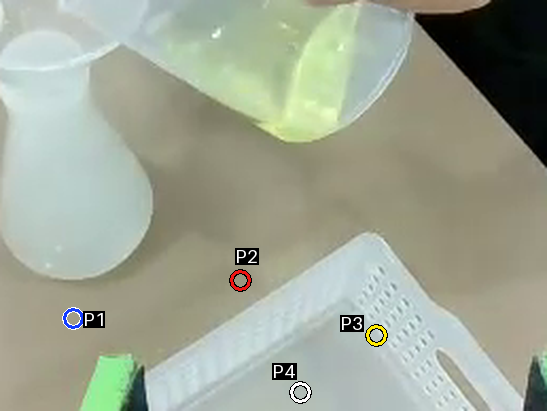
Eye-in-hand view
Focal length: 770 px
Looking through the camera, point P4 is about 478 millimeters away.
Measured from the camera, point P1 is 483 millimeters away.
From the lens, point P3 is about 493 millimeters away.
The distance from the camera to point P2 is 509 millimeters.
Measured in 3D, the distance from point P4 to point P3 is 63 millimeters.
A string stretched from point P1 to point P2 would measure 114 millimeters.
